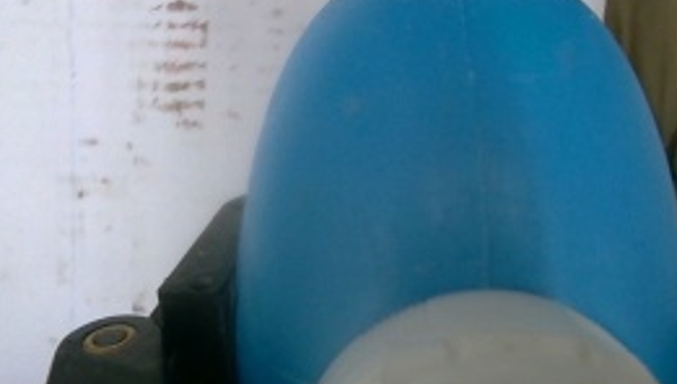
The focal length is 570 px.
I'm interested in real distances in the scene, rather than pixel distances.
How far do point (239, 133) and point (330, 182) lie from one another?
0.868ft

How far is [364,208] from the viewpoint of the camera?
0.238 ft

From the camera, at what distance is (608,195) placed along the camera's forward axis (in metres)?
0.07

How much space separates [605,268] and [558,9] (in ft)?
0.13

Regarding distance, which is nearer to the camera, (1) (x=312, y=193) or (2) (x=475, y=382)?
(2) (x=475, y=382)

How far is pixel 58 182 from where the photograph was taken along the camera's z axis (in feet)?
1.13

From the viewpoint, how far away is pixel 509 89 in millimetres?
74

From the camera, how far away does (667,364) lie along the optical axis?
0.07 m

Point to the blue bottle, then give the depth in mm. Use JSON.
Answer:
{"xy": [465, 141], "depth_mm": 72}

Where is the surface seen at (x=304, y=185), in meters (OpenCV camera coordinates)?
(-0.004, -0.001, 0.077)

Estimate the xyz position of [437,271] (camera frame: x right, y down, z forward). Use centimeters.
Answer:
(1.2, 1.0, 6.8)

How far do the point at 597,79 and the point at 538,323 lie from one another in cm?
3.8

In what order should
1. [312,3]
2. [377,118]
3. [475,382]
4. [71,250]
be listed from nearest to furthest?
[475,382] → [377,118] → [312,3] → [71,250]

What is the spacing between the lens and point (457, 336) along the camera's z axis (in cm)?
5.8

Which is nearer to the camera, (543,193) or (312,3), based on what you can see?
(543,193)

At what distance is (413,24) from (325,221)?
0.104 feet

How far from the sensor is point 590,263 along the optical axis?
0.07 meters

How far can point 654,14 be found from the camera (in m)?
0.41
